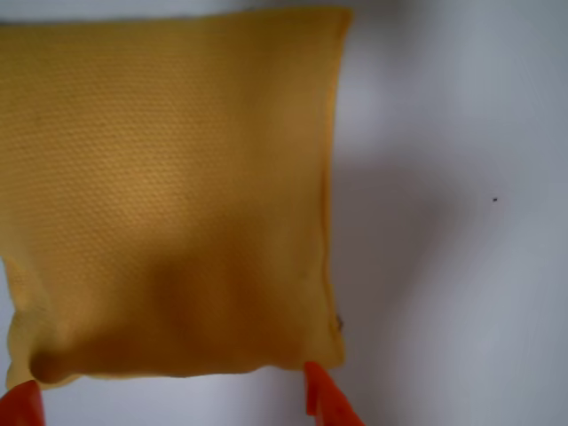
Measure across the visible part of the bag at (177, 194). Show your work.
Real span ~ 10.0 cm
Endpoints: (168, 19), (188, 375)
Span in pixels = sqrt((188 - 168)**2 + (375 - 19)**2) = 357 px
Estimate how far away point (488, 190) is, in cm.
10.0
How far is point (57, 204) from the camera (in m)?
0.072
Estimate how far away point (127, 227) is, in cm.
7.6
